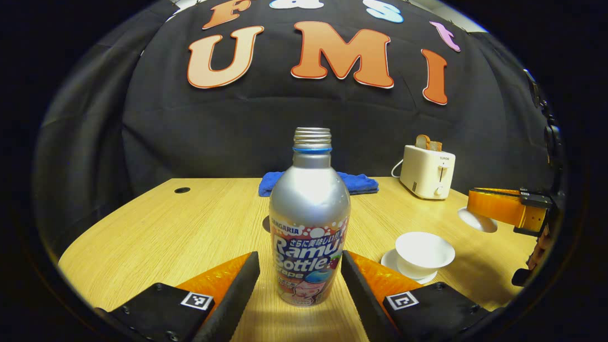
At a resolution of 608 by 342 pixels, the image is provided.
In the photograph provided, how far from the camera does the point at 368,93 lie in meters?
0.53

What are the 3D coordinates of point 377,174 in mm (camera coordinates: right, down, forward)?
(283, 14, 648)

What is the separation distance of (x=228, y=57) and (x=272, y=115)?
31.4 cm

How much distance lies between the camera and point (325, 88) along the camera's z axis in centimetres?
51.9

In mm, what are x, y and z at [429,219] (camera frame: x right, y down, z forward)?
(303, 126, 334)

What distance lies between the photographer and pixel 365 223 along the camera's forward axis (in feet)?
1.09

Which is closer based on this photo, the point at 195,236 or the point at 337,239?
the point at 337,239

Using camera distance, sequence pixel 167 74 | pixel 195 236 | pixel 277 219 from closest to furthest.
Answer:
pixel 277 219 → pixel 195 236 → pixel 167 74

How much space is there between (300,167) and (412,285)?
4.62 inches

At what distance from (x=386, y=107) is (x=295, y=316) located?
0.68 m

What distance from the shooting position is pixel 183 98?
48.3 cm

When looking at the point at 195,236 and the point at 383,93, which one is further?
the point at 383,93

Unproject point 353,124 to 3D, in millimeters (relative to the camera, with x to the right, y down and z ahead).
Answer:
(170, -181, 571)

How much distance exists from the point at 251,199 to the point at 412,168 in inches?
20.39

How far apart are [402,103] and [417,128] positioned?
0.421ft

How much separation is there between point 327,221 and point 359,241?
0.684ft

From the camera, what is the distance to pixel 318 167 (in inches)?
4.47

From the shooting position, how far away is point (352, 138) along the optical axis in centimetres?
58.8

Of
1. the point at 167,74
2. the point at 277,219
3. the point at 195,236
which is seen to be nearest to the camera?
the point at 277,219

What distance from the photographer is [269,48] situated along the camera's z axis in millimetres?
457

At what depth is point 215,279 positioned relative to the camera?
0.283ft

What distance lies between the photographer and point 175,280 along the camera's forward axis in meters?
0.14

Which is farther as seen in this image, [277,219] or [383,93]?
[383,93]
